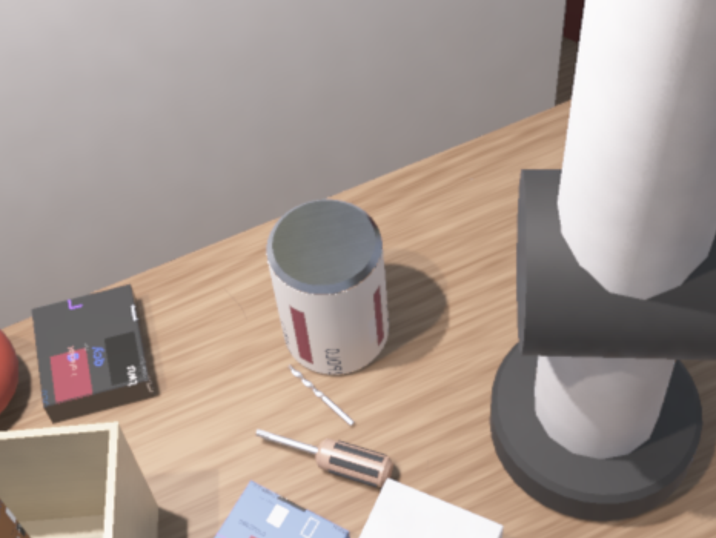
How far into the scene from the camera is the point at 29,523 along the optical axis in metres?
0.780

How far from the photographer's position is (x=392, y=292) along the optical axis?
86.6cm

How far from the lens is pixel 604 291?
1.950 ft

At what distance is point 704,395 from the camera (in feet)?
2.649

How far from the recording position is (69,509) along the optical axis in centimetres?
77.0

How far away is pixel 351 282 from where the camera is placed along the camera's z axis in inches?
29.29

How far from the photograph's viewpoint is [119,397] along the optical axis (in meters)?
0.817

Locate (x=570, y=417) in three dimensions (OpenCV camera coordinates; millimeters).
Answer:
(126, 87, 720)

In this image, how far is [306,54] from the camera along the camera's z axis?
1.254m
